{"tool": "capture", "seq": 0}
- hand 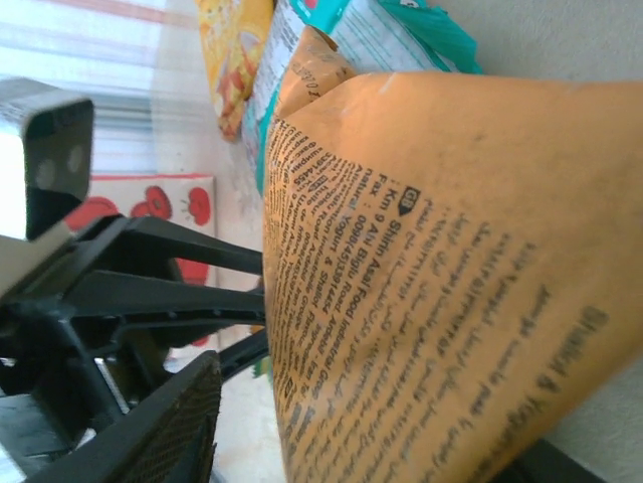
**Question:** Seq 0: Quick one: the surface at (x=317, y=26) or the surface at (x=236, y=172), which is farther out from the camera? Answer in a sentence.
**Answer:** The surface at (x=236, y=172) is deeper.

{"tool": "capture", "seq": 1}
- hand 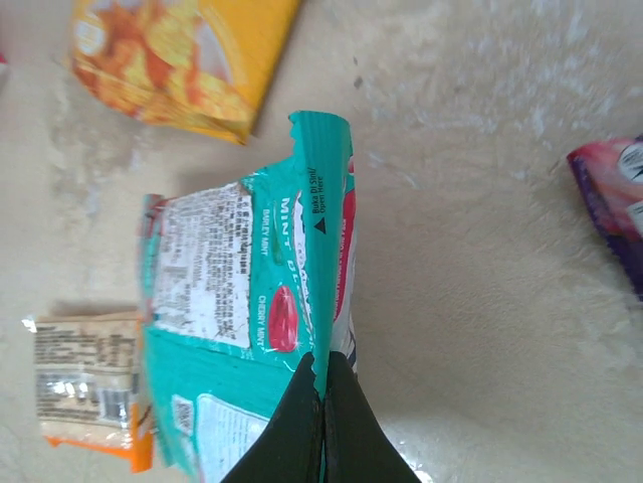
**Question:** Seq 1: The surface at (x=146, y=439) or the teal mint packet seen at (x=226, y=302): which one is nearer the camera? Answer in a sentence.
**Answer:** The teal mint packet seen at (x=226, y=302) is in front.

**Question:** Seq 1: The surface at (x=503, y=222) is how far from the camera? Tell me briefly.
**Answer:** About 5.6 inches.

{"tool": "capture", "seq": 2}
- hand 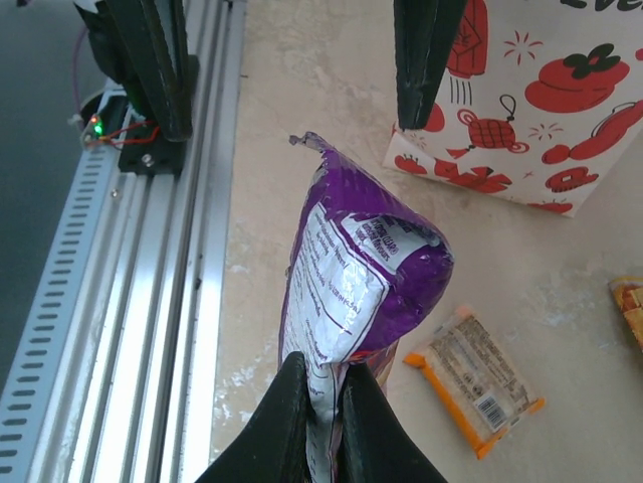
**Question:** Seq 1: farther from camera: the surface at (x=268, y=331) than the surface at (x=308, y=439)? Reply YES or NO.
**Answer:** YES

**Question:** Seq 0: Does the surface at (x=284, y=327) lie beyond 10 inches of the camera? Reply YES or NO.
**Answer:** NO

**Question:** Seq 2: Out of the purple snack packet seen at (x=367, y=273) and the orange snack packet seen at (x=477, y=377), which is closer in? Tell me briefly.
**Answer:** The purple snack packet.

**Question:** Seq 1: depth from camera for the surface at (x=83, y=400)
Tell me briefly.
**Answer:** Depth: 8.4 inches.

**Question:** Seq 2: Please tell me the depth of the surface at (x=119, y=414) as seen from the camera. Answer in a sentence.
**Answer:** That's 12.6 inches.

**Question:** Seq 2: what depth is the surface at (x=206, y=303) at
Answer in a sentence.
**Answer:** That's 14.6 inches.

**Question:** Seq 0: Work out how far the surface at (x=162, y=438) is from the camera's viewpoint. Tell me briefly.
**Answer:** 2.5 inches from the camera.

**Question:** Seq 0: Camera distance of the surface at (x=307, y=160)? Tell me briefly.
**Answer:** 4.5 inches.

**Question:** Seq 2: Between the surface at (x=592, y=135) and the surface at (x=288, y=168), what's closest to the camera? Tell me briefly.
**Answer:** Should be the surface at (x=592, y=135).

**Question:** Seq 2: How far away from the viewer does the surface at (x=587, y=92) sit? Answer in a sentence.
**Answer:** That's 10.2 inches.

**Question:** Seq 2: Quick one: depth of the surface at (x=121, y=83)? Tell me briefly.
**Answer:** About 16.2 inches.

